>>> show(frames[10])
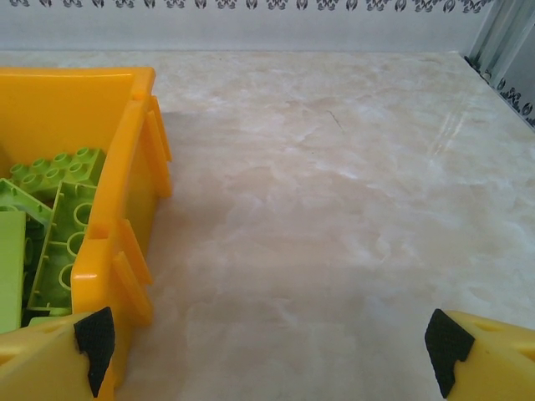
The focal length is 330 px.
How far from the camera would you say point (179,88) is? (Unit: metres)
About 0.330 m

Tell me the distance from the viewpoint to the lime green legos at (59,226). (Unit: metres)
About 0.170 m

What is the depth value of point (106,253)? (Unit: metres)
About 0.111 m

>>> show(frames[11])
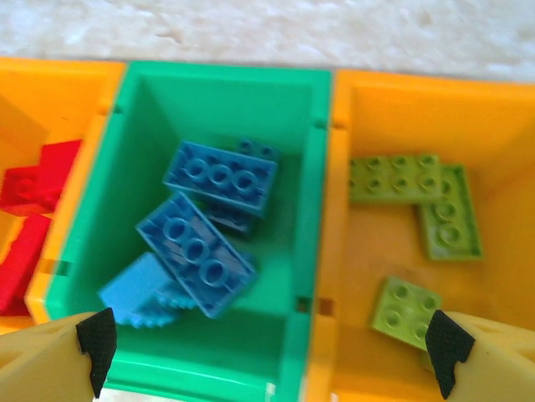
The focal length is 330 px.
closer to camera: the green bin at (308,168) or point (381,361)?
The green bin at (308,168)

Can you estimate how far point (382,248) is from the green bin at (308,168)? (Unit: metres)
About 0.093 m

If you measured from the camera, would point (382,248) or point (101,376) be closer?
Point (101,376)

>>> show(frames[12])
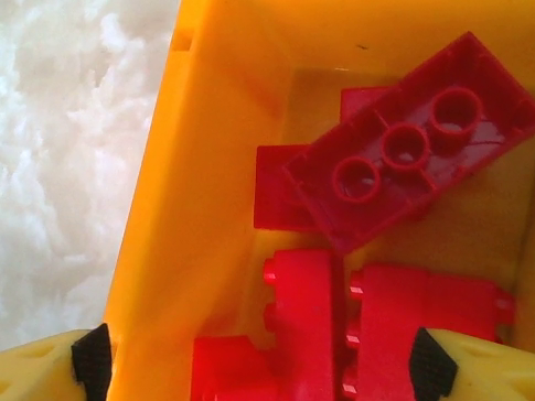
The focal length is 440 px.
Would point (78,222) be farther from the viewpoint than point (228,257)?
Yes

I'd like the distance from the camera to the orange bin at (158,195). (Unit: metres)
About 0.131 m

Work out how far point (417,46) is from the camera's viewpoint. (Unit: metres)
About 0.148 m

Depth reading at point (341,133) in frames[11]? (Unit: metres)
About 0.163 m

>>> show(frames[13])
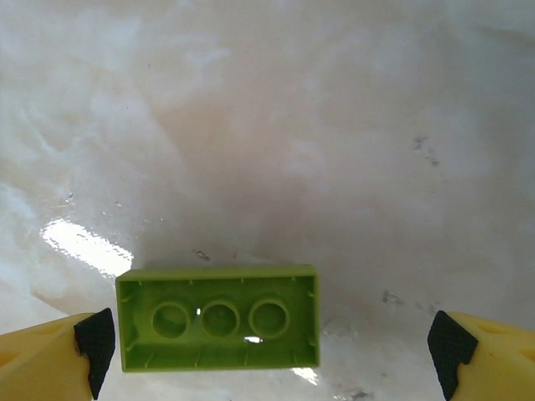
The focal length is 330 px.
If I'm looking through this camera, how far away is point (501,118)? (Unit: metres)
About 0.114 m

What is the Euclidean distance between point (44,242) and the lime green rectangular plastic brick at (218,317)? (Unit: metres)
About 0.068 m

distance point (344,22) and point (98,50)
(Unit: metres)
About 0.084 m

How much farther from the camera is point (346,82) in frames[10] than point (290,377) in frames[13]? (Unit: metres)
0.227 m

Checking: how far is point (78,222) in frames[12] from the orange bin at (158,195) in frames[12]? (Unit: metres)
About 0.113 m

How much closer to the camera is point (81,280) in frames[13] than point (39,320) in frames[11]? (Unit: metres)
0.037 m

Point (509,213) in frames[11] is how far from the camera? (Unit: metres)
About 0.188 m

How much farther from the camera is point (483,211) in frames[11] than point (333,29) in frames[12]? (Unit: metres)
0.062 m

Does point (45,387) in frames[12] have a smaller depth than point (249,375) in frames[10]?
Yes

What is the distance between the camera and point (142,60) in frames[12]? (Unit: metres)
About 0.220 m

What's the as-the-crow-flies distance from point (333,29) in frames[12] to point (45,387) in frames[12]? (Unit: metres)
About 0.136 m

